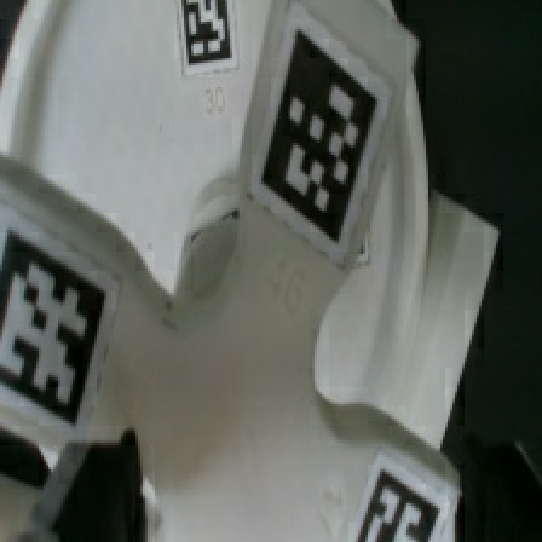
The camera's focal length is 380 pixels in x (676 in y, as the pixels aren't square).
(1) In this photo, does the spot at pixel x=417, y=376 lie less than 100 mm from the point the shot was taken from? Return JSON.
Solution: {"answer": false}
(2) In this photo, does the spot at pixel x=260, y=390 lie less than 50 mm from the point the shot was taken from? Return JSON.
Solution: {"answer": false}
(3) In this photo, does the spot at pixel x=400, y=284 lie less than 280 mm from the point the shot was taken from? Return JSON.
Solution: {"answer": true}
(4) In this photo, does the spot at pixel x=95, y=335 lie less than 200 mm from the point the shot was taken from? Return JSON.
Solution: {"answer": true}
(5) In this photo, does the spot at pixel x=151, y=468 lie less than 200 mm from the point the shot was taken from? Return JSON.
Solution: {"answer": true}
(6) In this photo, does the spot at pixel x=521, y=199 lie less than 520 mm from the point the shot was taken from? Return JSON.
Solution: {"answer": true}
